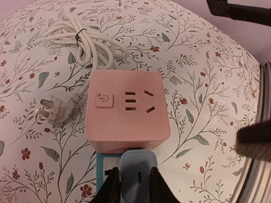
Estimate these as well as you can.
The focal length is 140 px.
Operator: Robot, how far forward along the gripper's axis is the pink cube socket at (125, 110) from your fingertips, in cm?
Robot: 2.6cm in the pointing direction.
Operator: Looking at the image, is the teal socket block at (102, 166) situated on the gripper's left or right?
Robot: For the teal socket block at (102, 166), it's left.
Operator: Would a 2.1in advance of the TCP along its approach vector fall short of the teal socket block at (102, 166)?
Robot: nope
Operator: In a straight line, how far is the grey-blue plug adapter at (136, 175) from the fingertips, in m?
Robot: Close to 0.003m.
